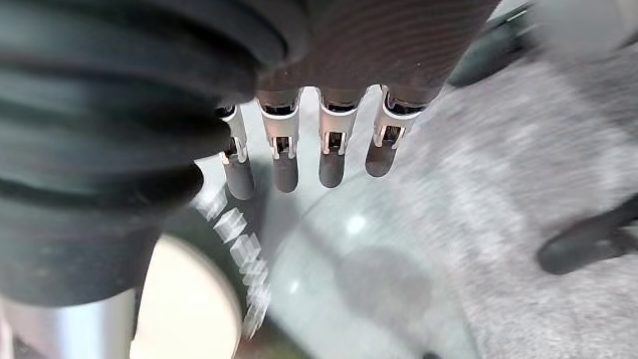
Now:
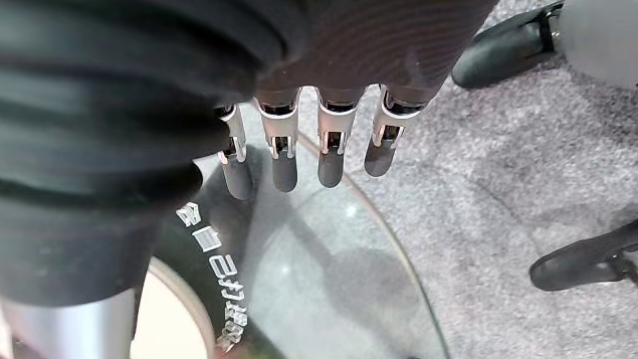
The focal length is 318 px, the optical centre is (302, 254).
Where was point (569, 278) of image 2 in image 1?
[575, 258]
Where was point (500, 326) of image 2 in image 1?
[514, 313]
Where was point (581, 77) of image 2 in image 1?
[558, 68]
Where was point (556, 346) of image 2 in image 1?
[571, 330]
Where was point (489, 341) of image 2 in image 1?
[505, 330]
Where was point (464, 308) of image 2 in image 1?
[476, 298]
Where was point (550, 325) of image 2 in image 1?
[563, 308]
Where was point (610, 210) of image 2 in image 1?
[607, 188]
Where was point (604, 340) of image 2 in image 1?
[618, 320]
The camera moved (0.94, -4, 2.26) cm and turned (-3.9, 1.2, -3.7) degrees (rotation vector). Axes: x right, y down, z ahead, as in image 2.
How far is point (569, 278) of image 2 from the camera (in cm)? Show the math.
In image 1: (575, 258)
Lens distortion: small
Without the rotation = (575, 258) rotated by (3.9, -1.2, 3.7) degrees = (563, 254)
Parallax in y = 254 - 278 = -24 px
Pixels from centre = 254 - 254 = 0 px
Depth = (focal length * move down - pixels from centre * move ahead) / parallax = (318 * (-4) - 0 * 2.26) / (-24) = (-1272 - 0) / (-24) = -1272 / (-24) = 53.0 cm
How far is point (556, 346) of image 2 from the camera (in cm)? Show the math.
In image 1: (571, 330)
Lens distortion: small
Without the rotation = (571, 330) rotated by (3.9, -1.2, 3.7) degrees = (551, 323)
Parallax in y = 323 - 346 = -23 px
Pixels from centre = 323 - 254 = 69 px
Depth = (focal length * move down - pixels from centre * move ahead) / parallax = (318 * (-4) - 69 * 2.26) / (-23) = (-1272 - 155.94) / (-23) = -1427.94 / (-23) = 62.1 cm
